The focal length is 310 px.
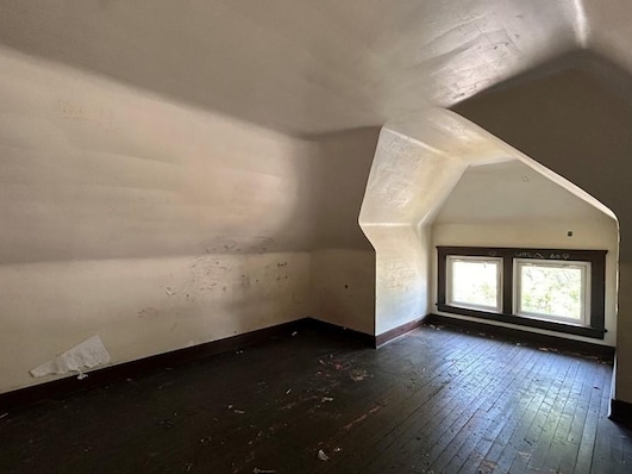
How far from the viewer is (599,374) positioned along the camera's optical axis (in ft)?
9.43

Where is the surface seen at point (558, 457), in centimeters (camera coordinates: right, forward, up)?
(142, 181, -129)

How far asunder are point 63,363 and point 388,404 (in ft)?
8.78

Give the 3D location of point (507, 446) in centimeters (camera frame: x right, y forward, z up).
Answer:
(119, 192, -129)

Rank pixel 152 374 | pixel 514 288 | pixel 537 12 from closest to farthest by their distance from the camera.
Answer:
1. pixel 537 12
2. pixel 152 374
3. pixel 514 288

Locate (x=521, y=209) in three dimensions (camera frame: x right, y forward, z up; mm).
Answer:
(2497, 3765, 340)

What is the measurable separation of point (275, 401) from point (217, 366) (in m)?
0.99

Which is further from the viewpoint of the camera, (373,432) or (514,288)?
(514,288)

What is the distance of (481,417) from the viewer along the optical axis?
2229 millimetres

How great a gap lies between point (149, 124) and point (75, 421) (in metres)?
2.15

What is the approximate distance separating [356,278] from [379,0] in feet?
9.77

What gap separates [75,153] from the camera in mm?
2029

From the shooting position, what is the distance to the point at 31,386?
8.00ft

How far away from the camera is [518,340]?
12.4 ft

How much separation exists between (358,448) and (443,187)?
10.6 ft

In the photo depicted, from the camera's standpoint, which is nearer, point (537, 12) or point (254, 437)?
point (537, 12)

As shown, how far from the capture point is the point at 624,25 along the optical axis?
1332mm

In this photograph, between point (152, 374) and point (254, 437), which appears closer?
point (254, 437)

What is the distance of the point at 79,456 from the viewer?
6.04 ft

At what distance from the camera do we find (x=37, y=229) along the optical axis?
224cm

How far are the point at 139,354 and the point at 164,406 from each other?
82 cm

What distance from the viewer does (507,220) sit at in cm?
392

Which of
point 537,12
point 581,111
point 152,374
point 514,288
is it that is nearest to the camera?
point 537,12
